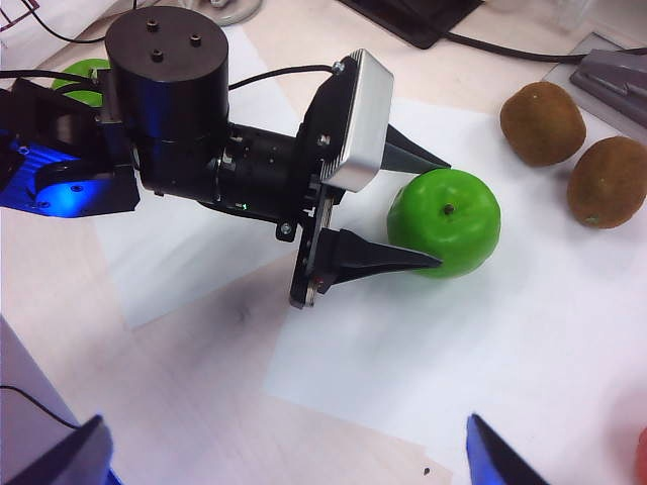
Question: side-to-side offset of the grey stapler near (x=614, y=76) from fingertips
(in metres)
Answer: Just about 0.254 m right.

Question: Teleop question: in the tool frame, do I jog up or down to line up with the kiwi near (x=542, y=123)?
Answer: It's down in the gripper's frame.

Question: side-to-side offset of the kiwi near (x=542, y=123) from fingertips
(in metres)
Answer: Just about 0.174 m right.

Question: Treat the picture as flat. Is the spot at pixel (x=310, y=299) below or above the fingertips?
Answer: The spot at pixel (x=310, y=299) appears above the fingertips in the picture.

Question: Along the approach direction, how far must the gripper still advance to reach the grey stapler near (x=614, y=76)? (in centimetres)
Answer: 36.8 cm.

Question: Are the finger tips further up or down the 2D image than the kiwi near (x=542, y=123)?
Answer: In the 2D image, the finger tips appear further down.

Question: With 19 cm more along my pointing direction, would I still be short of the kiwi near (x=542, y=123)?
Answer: yes

